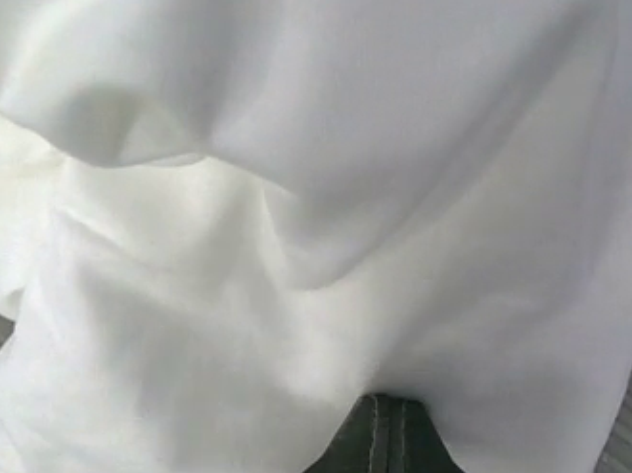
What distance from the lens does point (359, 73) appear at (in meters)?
0.084

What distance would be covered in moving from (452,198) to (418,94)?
0.086 ft

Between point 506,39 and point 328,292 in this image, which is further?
point 328,292

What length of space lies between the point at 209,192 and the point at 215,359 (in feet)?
0.103

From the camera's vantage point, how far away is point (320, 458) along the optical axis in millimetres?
105

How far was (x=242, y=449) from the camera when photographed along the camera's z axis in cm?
13.9

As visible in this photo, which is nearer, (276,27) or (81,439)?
(276,27)

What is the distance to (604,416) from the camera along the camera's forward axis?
0.134 meters

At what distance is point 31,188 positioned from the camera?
0.435 feet

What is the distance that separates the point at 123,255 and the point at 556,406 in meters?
0.080

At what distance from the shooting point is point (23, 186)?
0.434 ft

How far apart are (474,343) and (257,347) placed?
38 mm

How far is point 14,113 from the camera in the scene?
86 millimetres

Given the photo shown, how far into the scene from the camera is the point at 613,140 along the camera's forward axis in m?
0.114

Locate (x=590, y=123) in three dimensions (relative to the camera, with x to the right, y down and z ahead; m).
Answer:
(0.041, -0.017, 0.110)

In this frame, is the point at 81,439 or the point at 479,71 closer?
the point at 479,71

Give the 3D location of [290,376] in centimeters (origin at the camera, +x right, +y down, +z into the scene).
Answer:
(-0.4, 2.5, 13.3)

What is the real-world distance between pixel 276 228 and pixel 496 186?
3.3 centimetres

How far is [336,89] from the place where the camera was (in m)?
0.084

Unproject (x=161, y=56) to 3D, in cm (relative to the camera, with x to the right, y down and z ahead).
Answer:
(-1.5, -1.7, 7.8)
